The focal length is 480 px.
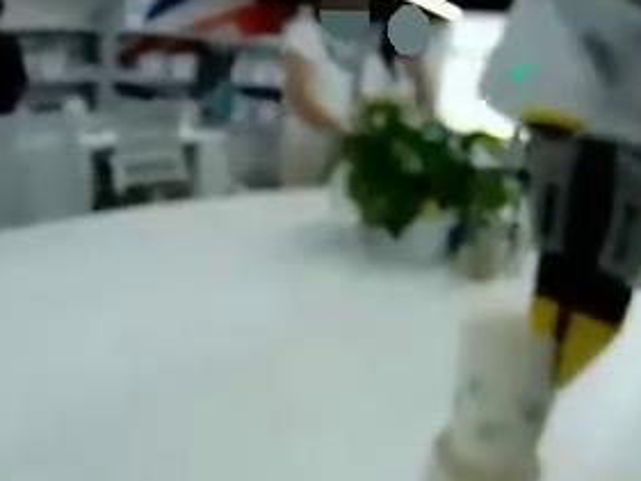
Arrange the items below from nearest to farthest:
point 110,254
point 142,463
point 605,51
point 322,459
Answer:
point 605,51 < point 142,463 < point 322,459 < point 110,254

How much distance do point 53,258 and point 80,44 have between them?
475.3 centimetres

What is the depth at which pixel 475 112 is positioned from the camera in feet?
19.435

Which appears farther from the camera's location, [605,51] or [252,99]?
[252,99]

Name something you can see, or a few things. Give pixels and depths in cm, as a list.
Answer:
- held paper cup (498,402): 22.8 cm

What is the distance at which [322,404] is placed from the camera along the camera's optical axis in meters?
0.472

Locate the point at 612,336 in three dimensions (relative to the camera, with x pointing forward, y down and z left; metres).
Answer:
(0.196, 0.040, -0.138)

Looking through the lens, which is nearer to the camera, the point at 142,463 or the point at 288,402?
the point at 142,463

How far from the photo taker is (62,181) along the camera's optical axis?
1.049 metres

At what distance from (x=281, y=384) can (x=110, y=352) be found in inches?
8.07

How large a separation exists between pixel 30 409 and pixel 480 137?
2.790 feet

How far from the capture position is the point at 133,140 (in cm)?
281.2

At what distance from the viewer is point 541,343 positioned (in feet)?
0.715

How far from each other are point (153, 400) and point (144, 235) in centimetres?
57.4

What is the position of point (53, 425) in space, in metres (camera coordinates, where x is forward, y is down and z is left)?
(0.377, 0.167, 0.246)

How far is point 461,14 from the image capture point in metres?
5.863

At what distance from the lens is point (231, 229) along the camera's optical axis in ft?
3.468

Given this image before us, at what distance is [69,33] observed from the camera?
14.289ft
